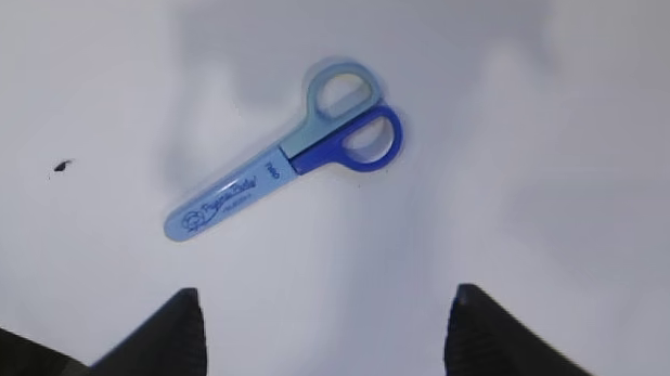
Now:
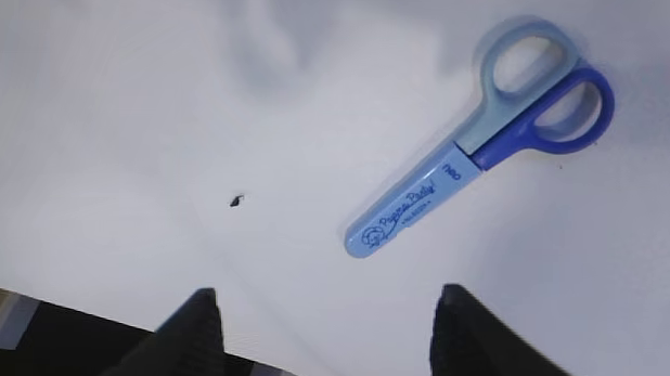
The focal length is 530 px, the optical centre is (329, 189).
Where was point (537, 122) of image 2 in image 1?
[345, 143]
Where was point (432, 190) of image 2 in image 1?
[253, 184]
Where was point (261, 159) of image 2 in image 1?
[98, 130]
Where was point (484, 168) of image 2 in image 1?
[299, 172]
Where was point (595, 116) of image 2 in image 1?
[388, 147]
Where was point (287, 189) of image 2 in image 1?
[119, 163]
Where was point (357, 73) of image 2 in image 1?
[205, 69]
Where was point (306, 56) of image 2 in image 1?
[162, 44]
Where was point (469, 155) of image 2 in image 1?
[289, 159]
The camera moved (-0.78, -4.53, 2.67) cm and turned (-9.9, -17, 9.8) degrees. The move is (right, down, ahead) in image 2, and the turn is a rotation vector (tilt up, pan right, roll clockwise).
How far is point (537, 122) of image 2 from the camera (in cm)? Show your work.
Match in image 1: (345, 143)
Lens distortion: small
Corrected for the turn = (345, 143) rotated by (9.9, 17, -9.8) degrees = (494, 26)
Shift in y = 26 - 122 = -96 px
Pixels from centre = 26 - 189 = -163 px
Depth = (focal length * move down - pixels from centre * move ahead) / shift = (530 * (-4.53) - (-163) * 2.67) / (-96) = (-2400.9 - (-435.21)) / (-96) = -1965.69 / (-96) = 20.5 cm
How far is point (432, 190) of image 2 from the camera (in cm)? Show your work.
Match in image 1: (253, 184)
Lens distortion: small
Corrected for the turn = (253, 184) rotated by (9.9, 17, -9.8) degrees = (403, 91)
Shift in y = 91 - 190 = -99 px
Pixels from centre = 91 - 189 = -98 px
Depth = (focal length * move down - pixels from centre * move ahead) / shift = (530 * (-4.53) - (-98) * 2.67) / (-99) = (-2400.9 - (-261.66)) / (-99) = -2139.24 / (-99) = 21.6 cm
